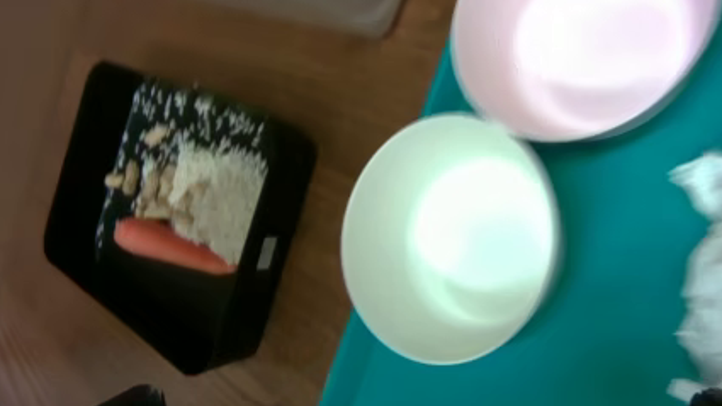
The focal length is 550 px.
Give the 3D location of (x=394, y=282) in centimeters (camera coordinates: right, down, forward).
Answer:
(1.9, 4.4, 30.0)

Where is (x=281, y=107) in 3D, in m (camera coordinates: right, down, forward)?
(-0.058, -0.070, 0.419)

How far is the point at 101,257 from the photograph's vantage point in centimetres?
54.9

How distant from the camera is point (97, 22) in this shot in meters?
0.62

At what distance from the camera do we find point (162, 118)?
51.1cm

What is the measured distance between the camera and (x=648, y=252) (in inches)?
9.47

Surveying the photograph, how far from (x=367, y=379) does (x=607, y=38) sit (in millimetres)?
232

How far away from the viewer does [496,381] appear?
28.0 cm

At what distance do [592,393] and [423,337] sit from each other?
8.6 centimetres

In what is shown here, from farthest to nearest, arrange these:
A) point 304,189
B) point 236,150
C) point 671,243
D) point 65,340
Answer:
point 65,340 → point 236,150 → point 304,189 → point 671,243

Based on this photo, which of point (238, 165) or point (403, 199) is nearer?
point (403, 199)

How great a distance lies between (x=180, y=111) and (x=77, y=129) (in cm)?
10.5

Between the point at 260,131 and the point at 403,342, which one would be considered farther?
the point at 260,131

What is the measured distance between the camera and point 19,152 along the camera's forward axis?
0.67 metres

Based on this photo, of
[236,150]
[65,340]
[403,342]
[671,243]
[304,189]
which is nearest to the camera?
[671,243]

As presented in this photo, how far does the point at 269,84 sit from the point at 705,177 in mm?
314

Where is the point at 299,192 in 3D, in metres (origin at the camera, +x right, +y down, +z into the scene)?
(-0.040, -0.007, 0.382)

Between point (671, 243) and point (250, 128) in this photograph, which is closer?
point (671, 243)

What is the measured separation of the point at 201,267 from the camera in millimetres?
426

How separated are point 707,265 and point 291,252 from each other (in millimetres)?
265

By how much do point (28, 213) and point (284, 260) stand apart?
0.43 meters

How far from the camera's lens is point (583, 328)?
0.837 feet

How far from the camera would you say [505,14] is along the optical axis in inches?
10.62
